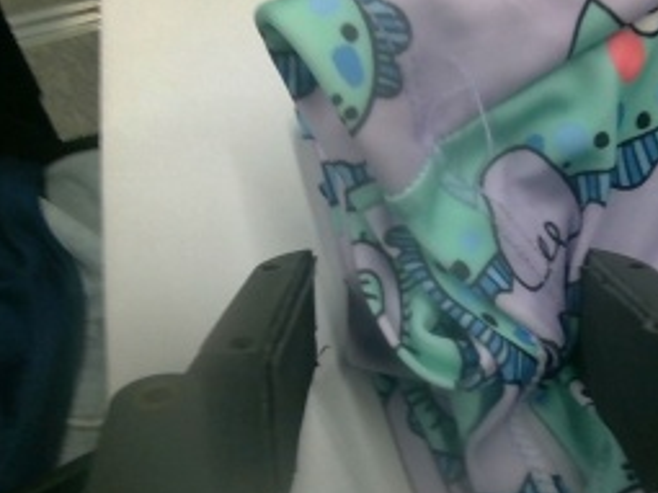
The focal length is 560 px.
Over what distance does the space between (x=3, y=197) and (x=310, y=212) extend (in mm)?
180

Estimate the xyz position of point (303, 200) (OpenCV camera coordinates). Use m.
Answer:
(-0.006, -0.011, 0.132)

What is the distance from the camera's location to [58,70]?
1.217 m

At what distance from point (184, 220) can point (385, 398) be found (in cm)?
6.2

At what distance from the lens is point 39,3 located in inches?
52.38

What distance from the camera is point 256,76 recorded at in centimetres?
15.5

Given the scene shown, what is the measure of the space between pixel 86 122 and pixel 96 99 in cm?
5.8

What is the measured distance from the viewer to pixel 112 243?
0.135 m

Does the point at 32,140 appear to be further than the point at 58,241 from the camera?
Yes

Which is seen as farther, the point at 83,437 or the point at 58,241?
the point at 58,241

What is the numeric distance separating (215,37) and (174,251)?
6.9cm

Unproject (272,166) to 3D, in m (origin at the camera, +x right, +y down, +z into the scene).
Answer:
(-0.013, -0.019, 0.139)

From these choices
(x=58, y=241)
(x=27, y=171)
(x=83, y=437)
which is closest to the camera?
(x=83, y=437)

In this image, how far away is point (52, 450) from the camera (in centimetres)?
19.5

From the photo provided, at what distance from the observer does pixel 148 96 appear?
156mm

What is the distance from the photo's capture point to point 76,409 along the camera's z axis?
20.4 cm

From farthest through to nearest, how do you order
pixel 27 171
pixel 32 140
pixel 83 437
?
1. pixel 32 140
2. pixel 27 171
3. pixel 83 437

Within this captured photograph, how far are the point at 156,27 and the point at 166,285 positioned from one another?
84mm

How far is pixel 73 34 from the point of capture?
4.157 ft

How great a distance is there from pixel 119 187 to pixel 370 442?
0.085 m

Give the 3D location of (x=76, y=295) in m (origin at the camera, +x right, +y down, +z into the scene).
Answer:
(-0.094, 0.019, 0.223)

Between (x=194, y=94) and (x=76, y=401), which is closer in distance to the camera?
(x=194, y=94)

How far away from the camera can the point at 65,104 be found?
1168 mm
